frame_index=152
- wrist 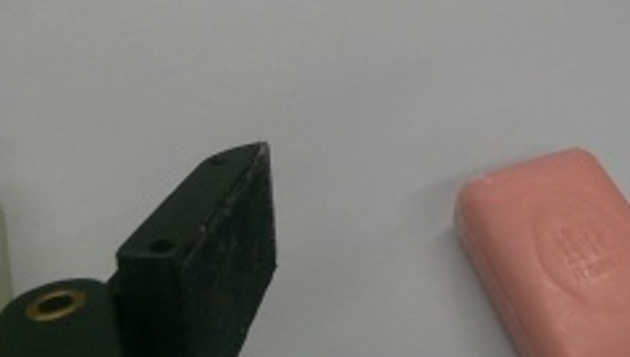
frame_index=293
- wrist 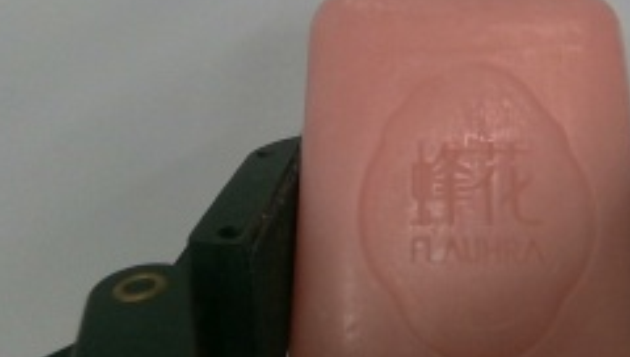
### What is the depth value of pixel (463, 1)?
Roughly 8.3 cm.

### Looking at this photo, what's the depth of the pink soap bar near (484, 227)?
Roughly 7.5 cm.

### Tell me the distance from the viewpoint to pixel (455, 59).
Roughly 8.1 cm.

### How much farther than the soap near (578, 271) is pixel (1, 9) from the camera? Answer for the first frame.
Roughly 11.9 cm.

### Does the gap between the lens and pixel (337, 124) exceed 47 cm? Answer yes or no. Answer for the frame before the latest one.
No.

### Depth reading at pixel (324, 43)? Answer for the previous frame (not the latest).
Roughly 26.2 cm.

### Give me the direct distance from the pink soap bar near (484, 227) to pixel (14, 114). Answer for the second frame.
Roughly 10.8 cm.

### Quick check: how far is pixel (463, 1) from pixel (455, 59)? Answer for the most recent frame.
Roughly 1.0 cm.

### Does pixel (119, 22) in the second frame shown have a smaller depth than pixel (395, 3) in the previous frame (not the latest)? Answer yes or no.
Yes.

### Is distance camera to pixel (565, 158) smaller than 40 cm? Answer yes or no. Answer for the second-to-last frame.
Yes.

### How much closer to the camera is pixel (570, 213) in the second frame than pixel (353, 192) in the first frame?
14.0 cm.

